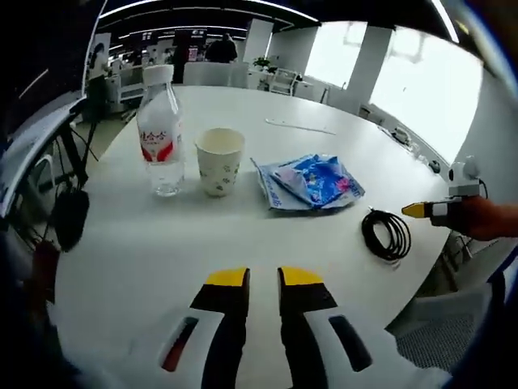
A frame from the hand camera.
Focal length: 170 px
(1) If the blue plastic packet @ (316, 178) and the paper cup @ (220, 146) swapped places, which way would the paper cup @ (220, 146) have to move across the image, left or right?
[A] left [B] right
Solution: B
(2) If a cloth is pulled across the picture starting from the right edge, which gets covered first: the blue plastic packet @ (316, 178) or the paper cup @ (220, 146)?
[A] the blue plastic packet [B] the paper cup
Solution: A
